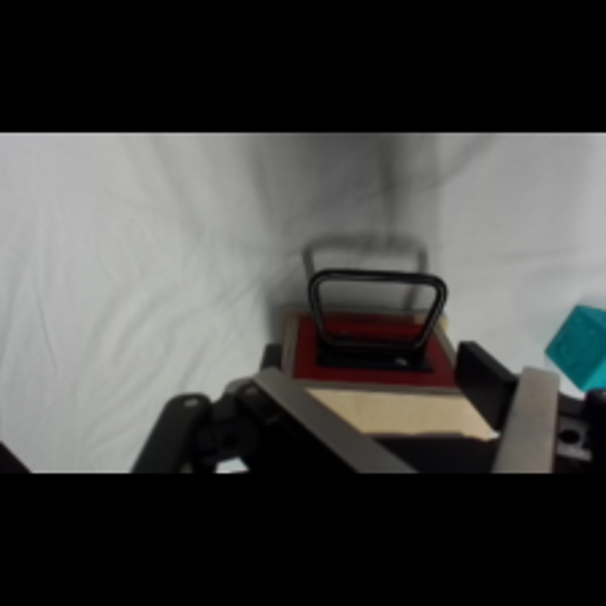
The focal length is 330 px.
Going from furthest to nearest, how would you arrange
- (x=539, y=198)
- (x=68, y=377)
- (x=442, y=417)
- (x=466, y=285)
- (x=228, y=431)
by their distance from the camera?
(x=68, y=377) → (x=466, y=285) → (x=539, y=198) → (x=442, y=417) → (x=228, y=431)

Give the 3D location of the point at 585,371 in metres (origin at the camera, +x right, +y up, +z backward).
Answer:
(0.239, -0.055, -0.278)

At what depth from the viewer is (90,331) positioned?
1.071ft

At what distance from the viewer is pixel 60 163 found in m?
0.25

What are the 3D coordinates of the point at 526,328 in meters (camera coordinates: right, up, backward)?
(0.210, -0.020, -0.309)

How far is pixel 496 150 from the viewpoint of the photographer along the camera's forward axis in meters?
0.24

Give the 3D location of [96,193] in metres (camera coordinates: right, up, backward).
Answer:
(-0.166, 0.091, -0.261)

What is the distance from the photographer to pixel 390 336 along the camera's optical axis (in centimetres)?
27.7

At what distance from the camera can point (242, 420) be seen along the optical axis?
102 millimetres

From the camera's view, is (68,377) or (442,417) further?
(68,377)

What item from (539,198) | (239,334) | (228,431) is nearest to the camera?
(228,431)

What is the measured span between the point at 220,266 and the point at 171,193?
6.9 cm

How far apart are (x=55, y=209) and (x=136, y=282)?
0.08 m

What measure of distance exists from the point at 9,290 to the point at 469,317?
1.413ft

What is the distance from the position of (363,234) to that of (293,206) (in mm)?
62

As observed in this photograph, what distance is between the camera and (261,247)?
278 mm

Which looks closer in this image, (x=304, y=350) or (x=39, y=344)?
(x=304, y=350)

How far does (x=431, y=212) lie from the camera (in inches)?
10.21

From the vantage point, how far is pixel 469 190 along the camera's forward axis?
0.25 m

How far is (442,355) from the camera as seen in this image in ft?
0.85

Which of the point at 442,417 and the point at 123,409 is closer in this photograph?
the point at 442,417

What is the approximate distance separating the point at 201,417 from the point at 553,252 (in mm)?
305

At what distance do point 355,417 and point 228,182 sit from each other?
0.20m
